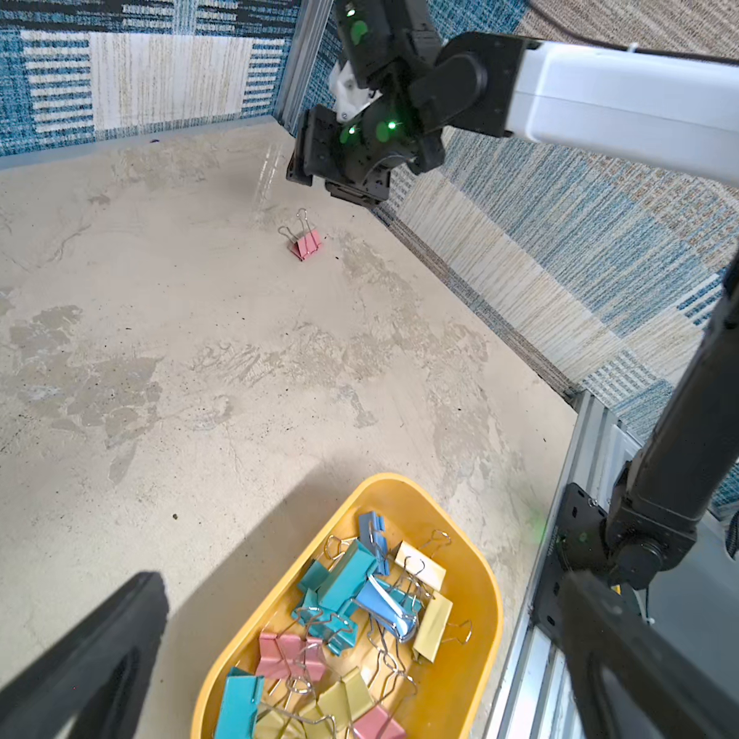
The remaining forward travel before the fingers are even with the blue binder clip at <371, 527> is 0.216 metres.
The arm brings its fingertips to the teal metal binder clip at <244, 686> by translating the gripper 0.081 metres left, 0.220 metres down and 0.091 metres forward.
